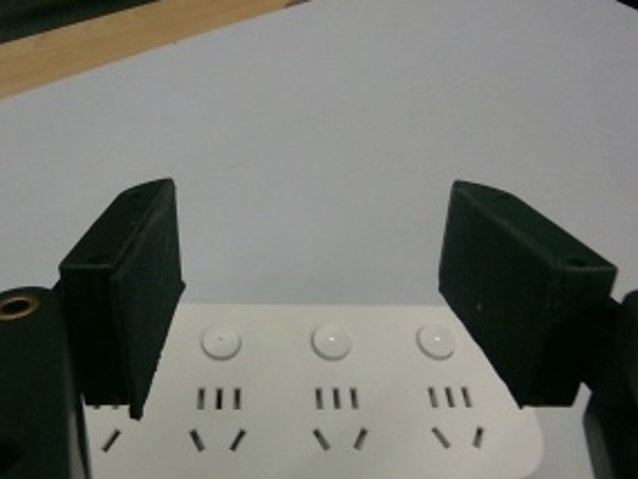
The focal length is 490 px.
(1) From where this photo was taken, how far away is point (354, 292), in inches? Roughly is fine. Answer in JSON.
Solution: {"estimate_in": 10}
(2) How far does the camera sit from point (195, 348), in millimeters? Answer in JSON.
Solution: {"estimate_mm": 181}
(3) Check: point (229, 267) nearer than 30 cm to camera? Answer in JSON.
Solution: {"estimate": true}
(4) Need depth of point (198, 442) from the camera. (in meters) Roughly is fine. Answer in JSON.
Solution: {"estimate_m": 0.16}
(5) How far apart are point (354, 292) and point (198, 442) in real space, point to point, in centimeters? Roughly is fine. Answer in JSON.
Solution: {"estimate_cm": 11}
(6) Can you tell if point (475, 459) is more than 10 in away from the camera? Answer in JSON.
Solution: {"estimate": false}
